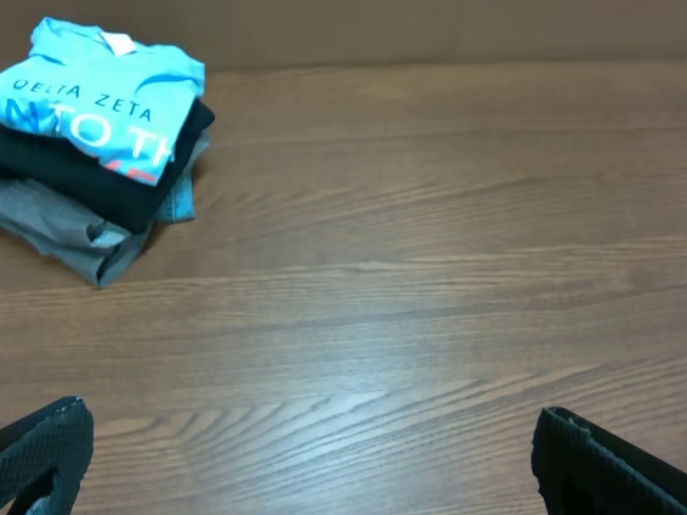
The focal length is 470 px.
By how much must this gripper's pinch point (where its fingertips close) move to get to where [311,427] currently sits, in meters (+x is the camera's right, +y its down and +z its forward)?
(-0.028, 0.146, 0.397)

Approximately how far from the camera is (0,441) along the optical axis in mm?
68

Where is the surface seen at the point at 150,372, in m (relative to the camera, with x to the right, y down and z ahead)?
(-0.212, 0.126, 0.496)

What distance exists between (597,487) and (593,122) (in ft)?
2.755

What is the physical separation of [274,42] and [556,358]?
1.967 ft

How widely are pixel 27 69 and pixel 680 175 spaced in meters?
0.907

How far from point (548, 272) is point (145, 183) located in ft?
1.688

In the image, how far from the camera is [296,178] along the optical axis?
0.652 m

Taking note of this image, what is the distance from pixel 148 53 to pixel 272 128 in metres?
0.209

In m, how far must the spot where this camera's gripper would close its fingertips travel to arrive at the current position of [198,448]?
0.430

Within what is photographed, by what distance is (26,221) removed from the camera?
487 millimetres

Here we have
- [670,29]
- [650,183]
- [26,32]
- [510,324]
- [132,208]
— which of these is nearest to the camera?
[132,208]

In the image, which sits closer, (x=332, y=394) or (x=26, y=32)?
(x=332, y=394)

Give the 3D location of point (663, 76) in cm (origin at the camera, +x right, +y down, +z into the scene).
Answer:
(57.8, -32.8, 87.1)

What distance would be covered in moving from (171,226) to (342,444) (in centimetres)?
33.9

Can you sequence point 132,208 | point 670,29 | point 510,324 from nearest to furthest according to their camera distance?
point 132,208 → point 510,324 → point 670,29

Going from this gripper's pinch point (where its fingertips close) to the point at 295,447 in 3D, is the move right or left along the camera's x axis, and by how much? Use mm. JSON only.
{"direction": "left", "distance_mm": 44}

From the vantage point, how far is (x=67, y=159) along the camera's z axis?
0.478m

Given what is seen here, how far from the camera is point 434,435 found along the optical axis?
1.658 feet

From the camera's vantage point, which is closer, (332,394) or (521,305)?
(332,394)

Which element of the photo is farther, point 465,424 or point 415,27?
point 415,27

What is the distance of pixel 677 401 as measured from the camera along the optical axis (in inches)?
22.13

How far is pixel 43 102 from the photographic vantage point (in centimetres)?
45.1

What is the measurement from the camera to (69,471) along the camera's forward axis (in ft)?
0.278

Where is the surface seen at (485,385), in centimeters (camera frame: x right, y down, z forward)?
(16.2, 14.7, 54.0)

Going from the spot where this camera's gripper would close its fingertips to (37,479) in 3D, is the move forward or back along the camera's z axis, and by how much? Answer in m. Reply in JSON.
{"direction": "back", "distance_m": 0.020}

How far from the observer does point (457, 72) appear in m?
0.809
